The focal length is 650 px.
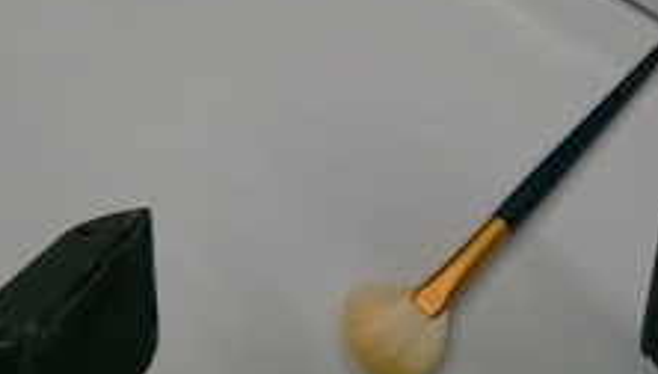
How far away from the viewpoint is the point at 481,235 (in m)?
0.17

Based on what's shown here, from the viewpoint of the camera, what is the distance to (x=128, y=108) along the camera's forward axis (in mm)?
217

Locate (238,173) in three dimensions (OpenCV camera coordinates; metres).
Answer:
(-0.027, -0.004, 0.196)

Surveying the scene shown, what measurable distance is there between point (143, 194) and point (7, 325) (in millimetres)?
132

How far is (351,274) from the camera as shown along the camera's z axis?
172 millimetres

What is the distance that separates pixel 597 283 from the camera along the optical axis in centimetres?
16.8

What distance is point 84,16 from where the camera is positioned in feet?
0.82

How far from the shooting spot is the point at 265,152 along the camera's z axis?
0.20m

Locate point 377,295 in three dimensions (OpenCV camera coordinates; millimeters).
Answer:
(13, 28, 164)

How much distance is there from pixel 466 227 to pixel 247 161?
69 millimetres

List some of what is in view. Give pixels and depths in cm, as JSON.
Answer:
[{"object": "fan brush", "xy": [537, 188], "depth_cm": 18.4}]

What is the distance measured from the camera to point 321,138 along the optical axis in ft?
0.67

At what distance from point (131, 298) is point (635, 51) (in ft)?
0.68

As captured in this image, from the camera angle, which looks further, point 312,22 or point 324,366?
point 312,22

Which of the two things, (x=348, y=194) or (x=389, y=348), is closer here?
(x=389, y=348)

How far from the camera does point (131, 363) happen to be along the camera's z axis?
3.27 inches

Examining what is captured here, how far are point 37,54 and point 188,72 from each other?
5.9 centimetres

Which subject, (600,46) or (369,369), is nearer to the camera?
(369,369)
